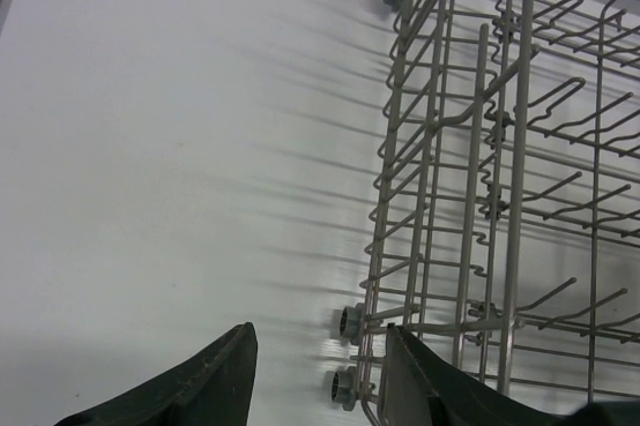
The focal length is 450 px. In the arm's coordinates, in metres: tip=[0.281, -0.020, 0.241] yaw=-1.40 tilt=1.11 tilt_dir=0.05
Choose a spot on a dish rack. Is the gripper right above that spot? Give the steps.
Dish rack: at (541, 150)
Where the gripper would land: (264, 364)
Gap right in the image ≈ 0.270 m
Gap up in the image ≈ 0.211 m
Image right, in the arm's axes = (cos(yaw), sin(yaw)) = (cos(-1.40), sin(-1.40)) = (0.170, -0.985)
Image up, in the arm's axes = (-sin(yaw), cos(yaw)) = (0.985, 0.170)
Move = gap right × image right + gap up × image up = 0.270 × (0.170, -0.985) + 0.211 × (0.985, 0.170) = (0.254, -0.230) m
Target = tip + move = (0.281, -0.020) + (0.254, -0.230) = (0.535, -0.250) m
Length of the move = √(0.254² + (-0.230)²) = 0.343 m
Lined up (within 0.02 m)? 0.343 ≥ 0.02, so no
